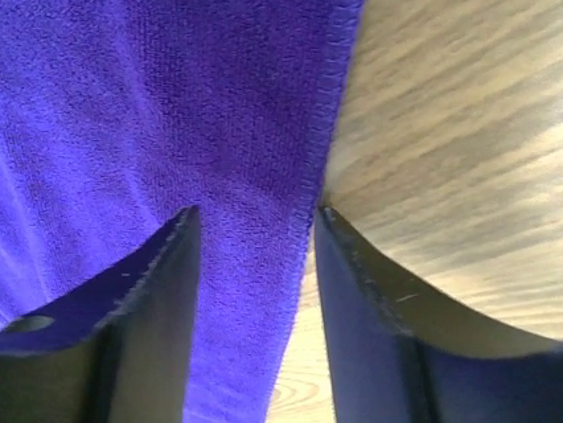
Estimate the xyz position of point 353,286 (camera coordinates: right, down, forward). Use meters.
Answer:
(0.013, 0.014, 0.093)

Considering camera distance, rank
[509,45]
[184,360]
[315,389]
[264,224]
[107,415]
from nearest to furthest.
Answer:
[107,415], [509,45], [184,360], [264,224], [315,389]

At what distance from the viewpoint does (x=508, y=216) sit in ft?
0.405

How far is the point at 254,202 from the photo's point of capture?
14.9 centimetres

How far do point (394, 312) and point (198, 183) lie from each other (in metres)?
0.087

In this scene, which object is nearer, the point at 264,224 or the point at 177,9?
the point at 177,9

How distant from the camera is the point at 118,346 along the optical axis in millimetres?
70

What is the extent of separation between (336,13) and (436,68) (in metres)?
0.024

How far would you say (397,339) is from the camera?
2.60 inches

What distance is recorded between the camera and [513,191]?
0.389 feet

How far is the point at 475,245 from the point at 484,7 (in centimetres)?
6.1

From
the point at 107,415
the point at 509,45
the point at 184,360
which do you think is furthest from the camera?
the point at 184,360

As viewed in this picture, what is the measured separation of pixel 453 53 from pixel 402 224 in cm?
4.9

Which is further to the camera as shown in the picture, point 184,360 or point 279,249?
point 279,249

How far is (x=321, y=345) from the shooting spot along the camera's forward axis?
0.633 feet

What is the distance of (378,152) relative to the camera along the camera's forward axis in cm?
12.5

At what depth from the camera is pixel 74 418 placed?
2.29 inches

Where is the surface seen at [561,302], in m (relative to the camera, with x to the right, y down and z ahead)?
(0.073, 0.024, 0.135)

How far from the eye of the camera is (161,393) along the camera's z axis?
9.7 cm

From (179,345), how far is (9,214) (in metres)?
0.135

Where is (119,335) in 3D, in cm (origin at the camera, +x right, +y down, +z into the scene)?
(-2.3, 1.8, 7.1)

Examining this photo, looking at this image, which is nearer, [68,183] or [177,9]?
[177,9]

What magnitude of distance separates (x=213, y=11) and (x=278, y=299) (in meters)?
0.102
